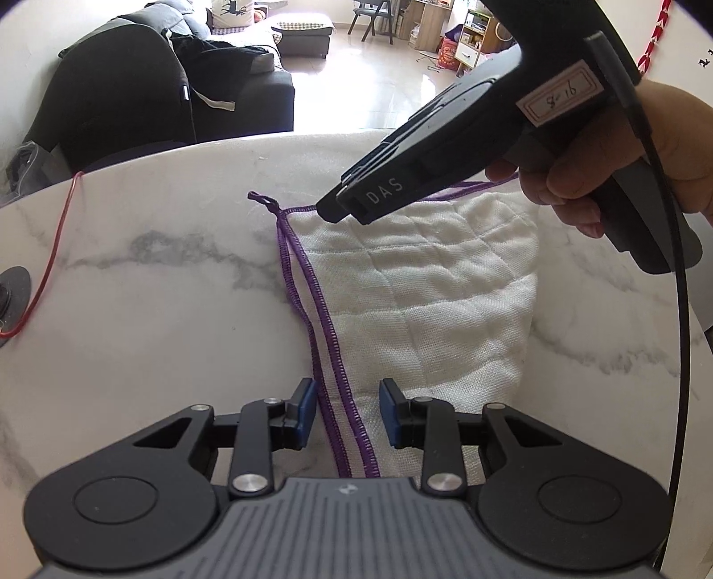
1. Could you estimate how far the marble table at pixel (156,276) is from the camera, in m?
about 0.199 m
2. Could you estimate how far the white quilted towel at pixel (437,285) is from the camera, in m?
about 0.220 m
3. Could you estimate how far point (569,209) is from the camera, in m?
about 0.125 m
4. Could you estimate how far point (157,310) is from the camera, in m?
about 0.186 m
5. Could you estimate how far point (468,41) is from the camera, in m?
about 2.278 m
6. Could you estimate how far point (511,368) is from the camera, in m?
about 0.193 m
